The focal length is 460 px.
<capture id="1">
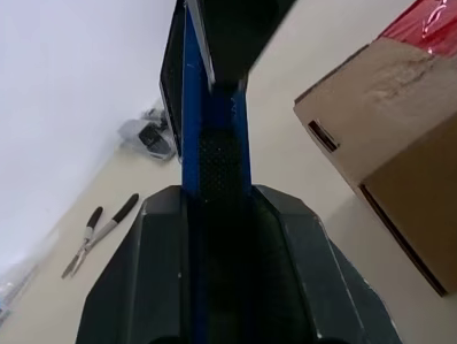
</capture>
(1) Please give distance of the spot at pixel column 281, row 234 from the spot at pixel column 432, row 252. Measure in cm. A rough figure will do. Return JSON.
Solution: {"answer_cm": 12}
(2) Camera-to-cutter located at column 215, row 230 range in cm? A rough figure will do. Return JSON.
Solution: {"answer_cm": 9}
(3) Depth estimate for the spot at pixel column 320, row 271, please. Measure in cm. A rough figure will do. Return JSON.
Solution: {"answer_cm": 7}
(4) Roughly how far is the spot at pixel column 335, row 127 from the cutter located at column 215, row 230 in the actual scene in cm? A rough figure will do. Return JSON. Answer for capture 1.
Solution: {"answer_cm": 13}
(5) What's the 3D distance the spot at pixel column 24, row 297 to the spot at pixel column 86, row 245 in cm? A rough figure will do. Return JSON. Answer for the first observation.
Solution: {"answer_cm": 13}
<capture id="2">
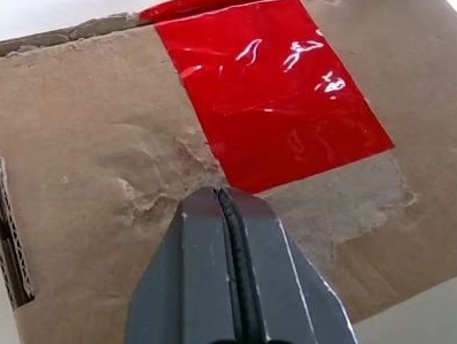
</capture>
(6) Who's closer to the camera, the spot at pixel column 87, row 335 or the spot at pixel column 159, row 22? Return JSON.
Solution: {"answer": "spot at pixel column 87, row 335"}
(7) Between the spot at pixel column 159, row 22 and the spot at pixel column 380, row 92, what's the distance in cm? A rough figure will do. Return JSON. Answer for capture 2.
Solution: {"answer_cm": 7}
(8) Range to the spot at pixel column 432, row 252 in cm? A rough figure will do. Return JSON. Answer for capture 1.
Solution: {"answer_cm": 17}
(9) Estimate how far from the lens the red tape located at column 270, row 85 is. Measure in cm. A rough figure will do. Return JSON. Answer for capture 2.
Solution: {"answer_cm": 13}
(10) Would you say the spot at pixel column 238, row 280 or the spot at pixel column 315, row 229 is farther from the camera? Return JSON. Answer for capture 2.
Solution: {"answer": "spot at pixel column 315, row 229"}
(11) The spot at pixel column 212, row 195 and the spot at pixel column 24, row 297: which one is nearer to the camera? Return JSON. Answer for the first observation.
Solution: {"answer": "spot at pixel column 212, row 195"}
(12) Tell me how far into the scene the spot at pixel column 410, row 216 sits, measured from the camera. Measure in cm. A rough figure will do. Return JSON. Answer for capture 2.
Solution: {"answer_cm": 12}
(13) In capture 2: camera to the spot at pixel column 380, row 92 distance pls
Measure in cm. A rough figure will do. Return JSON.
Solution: {"answer_cm": 14}
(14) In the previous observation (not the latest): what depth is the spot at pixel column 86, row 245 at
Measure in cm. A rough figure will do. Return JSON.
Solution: {"answer_cm": 55}
